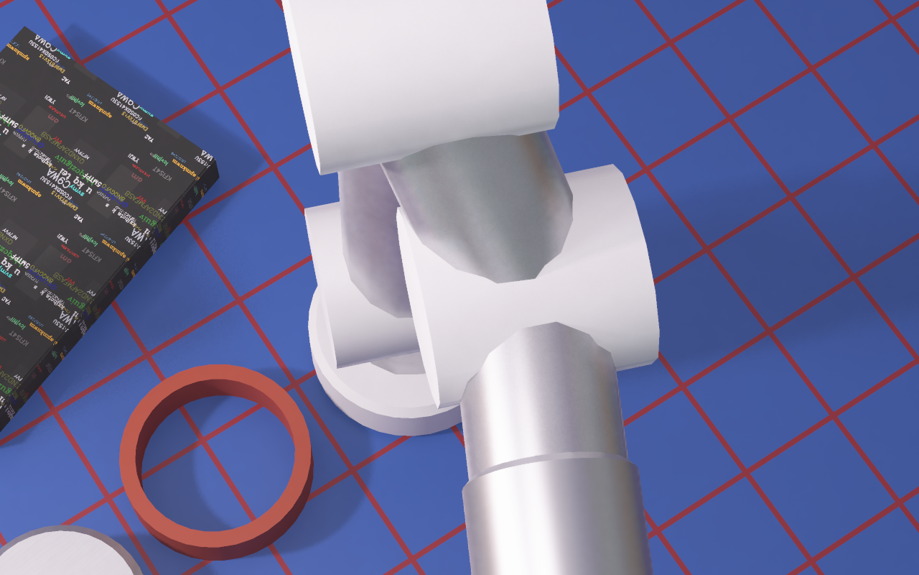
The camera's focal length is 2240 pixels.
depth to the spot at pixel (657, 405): 1.101 m
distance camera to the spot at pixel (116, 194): 1.117 m
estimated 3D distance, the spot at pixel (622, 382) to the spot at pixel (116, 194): 0.269 m
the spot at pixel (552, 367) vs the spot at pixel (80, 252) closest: the spot at pixel (552, 367)
